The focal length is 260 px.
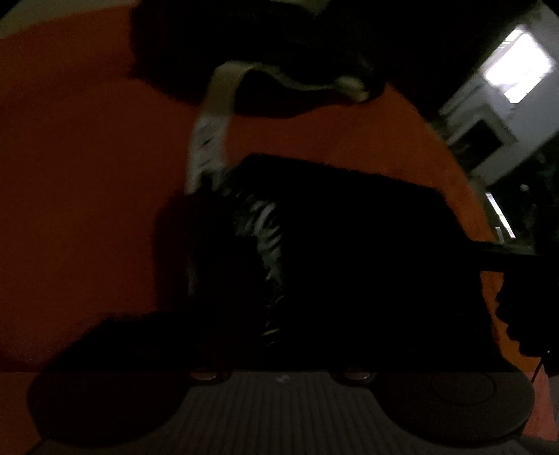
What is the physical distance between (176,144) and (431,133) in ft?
1.711

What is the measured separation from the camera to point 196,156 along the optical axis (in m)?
0.157

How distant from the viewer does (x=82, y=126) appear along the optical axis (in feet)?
0.433

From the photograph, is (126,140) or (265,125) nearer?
(126,140)

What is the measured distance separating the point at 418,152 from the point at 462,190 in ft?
0.416

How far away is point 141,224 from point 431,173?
396 mm

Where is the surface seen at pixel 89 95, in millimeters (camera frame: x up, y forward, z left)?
(123, 145, 164)

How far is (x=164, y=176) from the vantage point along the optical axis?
0.147 m

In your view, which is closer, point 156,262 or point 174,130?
point 156,262

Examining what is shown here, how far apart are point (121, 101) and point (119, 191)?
0.303ft

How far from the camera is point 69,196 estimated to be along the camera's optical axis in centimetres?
11.3

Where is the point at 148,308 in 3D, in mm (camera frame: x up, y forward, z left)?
(-33, 115, 70)

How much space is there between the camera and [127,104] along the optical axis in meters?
0.157

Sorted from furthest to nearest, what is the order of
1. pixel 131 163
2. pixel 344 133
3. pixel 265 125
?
1. pixel 344 133
2. pixel 265 125
3. pixel 131 163

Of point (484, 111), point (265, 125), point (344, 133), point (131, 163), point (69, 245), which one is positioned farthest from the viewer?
point (484, 111)

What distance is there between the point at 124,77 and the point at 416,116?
0.547m

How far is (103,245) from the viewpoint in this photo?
0.377ft

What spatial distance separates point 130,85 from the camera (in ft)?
0.545

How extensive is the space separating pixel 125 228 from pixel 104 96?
0.431ft

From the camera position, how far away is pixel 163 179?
0.146m

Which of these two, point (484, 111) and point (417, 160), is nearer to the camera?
point (417, 160)

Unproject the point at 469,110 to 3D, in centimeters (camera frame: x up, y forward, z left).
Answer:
(126.7, 181.4, -174.4)

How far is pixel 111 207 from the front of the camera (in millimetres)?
124
